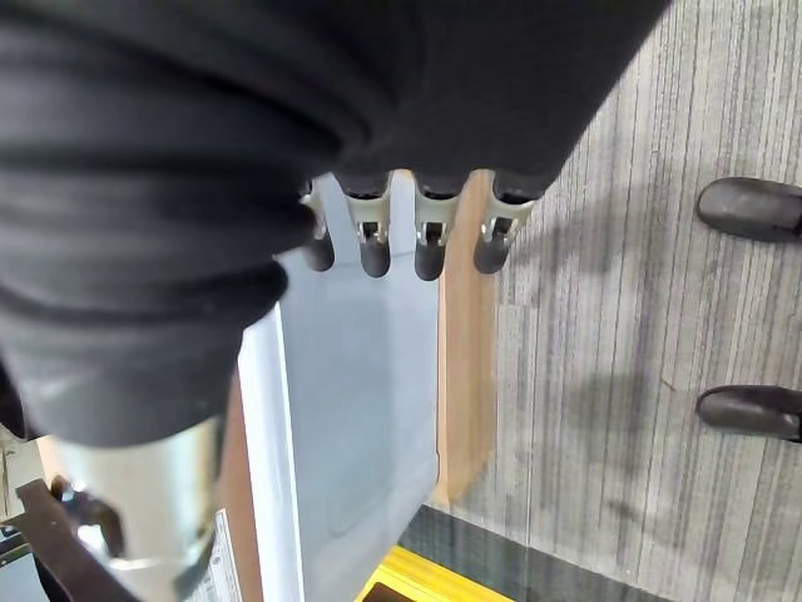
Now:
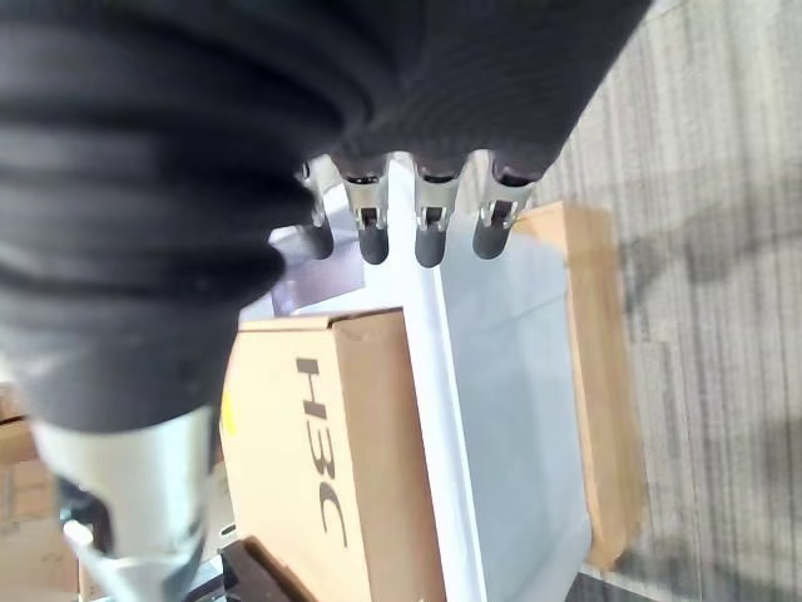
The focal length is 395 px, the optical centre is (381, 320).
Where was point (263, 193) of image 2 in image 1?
on the gripper
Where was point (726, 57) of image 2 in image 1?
hidden
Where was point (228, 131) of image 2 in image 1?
on the gripper
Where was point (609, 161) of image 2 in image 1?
hidden
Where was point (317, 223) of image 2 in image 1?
on the gripper
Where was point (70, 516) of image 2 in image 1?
on the gripper
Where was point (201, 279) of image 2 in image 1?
on the gripper
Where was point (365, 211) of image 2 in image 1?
on the gripper
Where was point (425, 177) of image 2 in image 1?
on the gripper
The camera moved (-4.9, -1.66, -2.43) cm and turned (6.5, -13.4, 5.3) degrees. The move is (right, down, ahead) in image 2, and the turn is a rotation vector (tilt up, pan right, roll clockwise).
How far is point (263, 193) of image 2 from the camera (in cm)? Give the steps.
Match in image 1: it moves with the camera, so can't triangulate
Depth ≈ 6.0 cm
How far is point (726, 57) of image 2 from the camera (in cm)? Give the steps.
Match in image 1: hidden, so can't triangulate
Depth ≈ 50.6 cm
